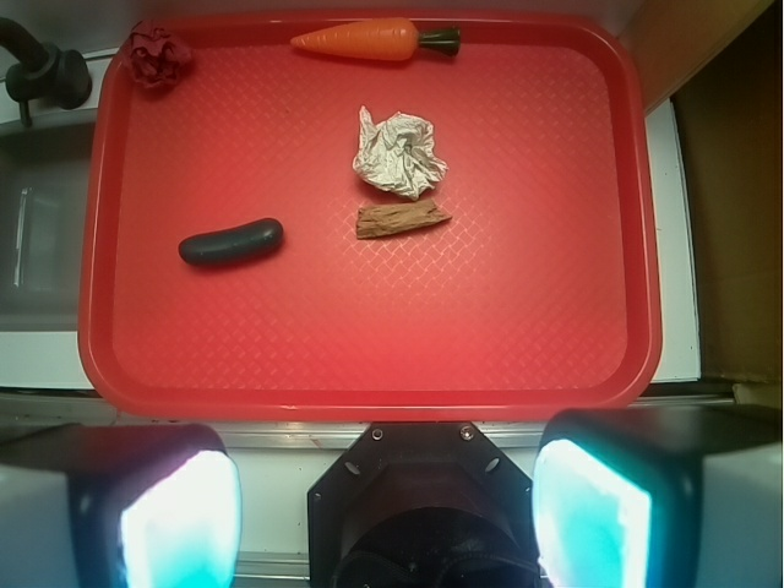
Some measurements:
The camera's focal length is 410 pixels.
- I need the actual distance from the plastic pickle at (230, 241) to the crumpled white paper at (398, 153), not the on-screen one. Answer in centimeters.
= 13.0
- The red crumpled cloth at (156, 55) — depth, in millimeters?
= 284
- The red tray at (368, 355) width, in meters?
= 0.263
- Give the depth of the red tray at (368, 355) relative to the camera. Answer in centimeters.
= 28.4
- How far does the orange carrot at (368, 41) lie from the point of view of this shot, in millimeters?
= 290
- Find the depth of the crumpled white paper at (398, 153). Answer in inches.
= 10.7
